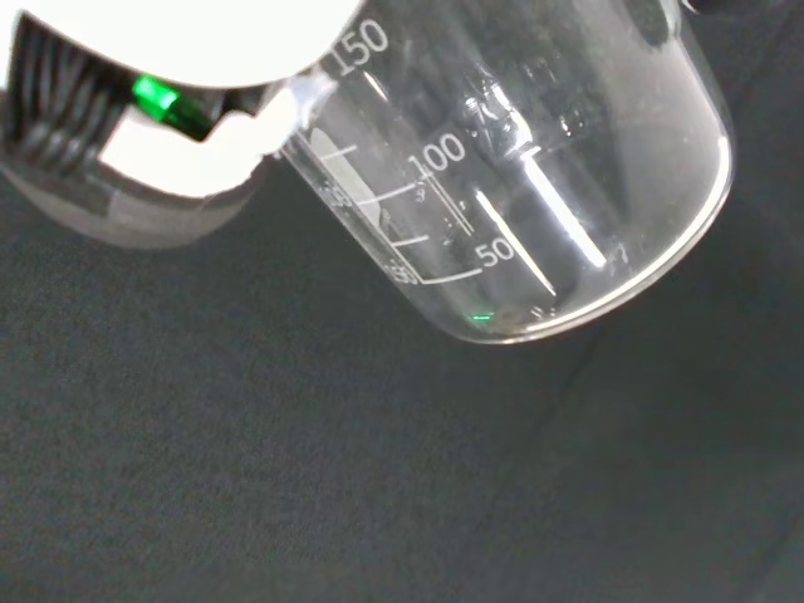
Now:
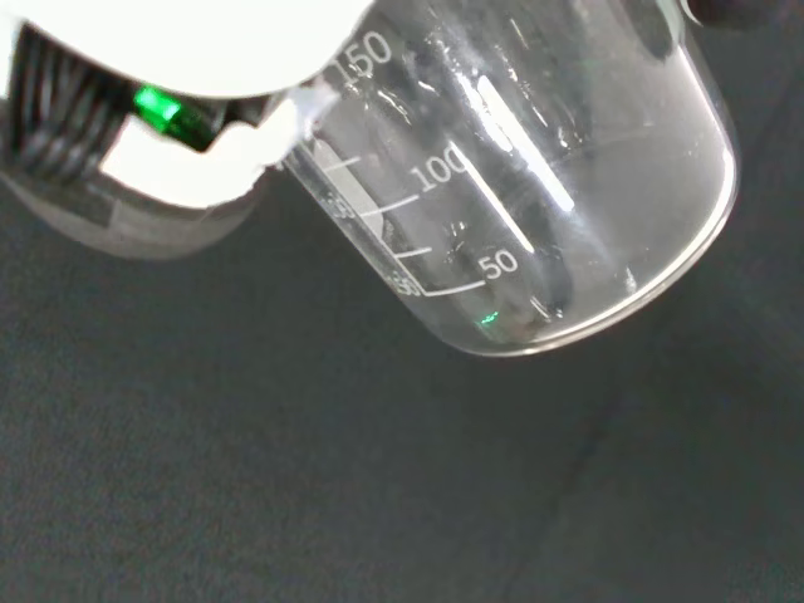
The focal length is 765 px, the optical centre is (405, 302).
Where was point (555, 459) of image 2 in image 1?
[555, 365]
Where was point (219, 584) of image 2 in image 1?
[228, 491]
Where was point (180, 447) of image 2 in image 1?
[185, 365]
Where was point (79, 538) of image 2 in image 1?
[89, 453]
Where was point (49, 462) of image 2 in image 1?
[54, 384]
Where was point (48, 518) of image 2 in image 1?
[57, 436]
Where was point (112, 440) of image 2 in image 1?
[116, 360]
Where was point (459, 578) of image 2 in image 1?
[457, 477]
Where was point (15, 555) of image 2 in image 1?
[26, 472]
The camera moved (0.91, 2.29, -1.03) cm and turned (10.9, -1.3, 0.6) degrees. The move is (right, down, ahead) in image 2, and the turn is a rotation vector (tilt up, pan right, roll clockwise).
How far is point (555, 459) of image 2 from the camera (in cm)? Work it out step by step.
In image 1: (555, 365)
Lens distortion: small
Corrected for the turn = (555, 365) rotated by (-10.9, 1.3, -0.6) degrees = (580, 515)
Disparity in y = 515 − 459 = 56 px
Pixels from centre = 515 − 302 = 213 px
Depth = (focal length × move down − pixels from centre × move ahead) ÷ disparity = (765 × 2.29 − 213 × (-1.03)) ÷ 56 = (1751.85 − (-219.39)) ÷ 56 = 1971.24 ÷ 56 = 35.2 cm
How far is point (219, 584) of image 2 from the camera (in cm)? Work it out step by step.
In image 1: (228, 491)
Lens distortion: small
Corrected for the turn = (228, 491) rotated by (-10.9, 1.3, -0.6) degrees = (238, 656)
Disparity in y = 656 − 584 = 72 px
Pixels from centre = 656 − 302 = 354 px
Depth = (focal length × move down − pixels from centre × move ahead) ÷ disparity = (765 × 2.29 − 354 × (-1.03)) ÷ 72 = (1751.85 − (-364.62)) ÷ 72 = 2116.47 ÷ 72 = 29.4 cm
